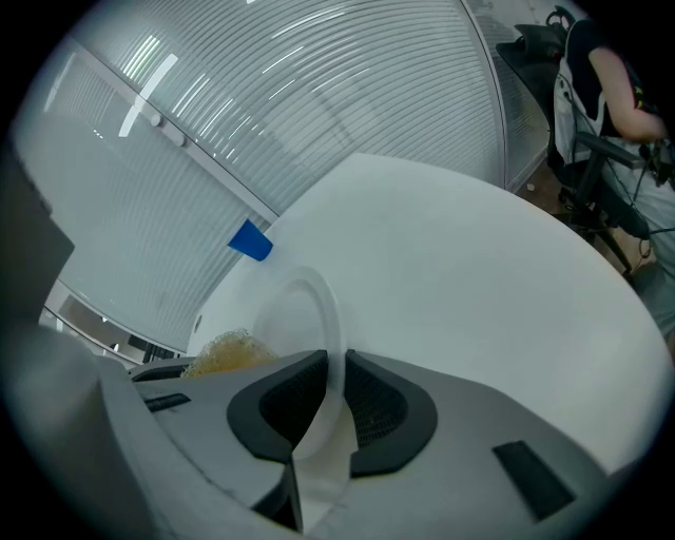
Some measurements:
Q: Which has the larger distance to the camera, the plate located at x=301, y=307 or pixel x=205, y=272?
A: pixel x=205, y=272
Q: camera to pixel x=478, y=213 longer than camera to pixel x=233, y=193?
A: Nope
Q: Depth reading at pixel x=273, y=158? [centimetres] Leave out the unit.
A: 35.3
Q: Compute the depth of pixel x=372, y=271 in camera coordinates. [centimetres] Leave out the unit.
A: 13.5
